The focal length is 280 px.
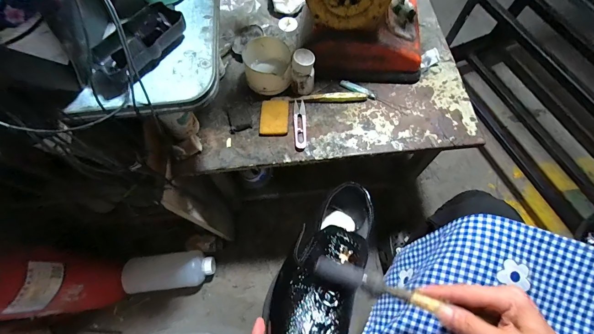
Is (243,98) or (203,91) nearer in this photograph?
(203,91)

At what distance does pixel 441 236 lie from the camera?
15.74 inches

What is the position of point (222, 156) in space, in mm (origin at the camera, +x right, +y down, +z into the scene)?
(-131, -18, 490)

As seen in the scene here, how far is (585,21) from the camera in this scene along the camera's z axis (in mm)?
677

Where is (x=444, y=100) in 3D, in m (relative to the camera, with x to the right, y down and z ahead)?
(0.279, -0.125, 0.528)

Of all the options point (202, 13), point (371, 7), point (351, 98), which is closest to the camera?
point (202, 13)

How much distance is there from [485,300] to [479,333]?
0.030 m

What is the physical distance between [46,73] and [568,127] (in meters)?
1.191

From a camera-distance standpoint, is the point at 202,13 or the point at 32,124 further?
the point at 202,13

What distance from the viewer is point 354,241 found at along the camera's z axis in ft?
1.053

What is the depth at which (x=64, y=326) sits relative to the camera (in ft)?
2.243

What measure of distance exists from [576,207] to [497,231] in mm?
783

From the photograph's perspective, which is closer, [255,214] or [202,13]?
[202,13]

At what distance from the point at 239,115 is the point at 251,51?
12.4 centimetres

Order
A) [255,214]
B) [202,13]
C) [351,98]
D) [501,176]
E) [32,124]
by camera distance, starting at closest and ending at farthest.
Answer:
[32,124] < [202,13] < [351,98] < [255,214] < [501,176]

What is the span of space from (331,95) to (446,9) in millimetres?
1269

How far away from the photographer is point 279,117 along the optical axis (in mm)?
509

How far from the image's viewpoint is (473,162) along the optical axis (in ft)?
2.983

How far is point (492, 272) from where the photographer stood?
330 mm

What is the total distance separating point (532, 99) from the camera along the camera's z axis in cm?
90.9

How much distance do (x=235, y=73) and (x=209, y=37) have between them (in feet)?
0.753

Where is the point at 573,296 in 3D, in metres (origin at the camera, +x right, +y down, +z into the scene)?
(0.323, 0.152, 0.328)

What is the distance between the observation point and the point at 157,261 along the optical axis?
2.458 feet
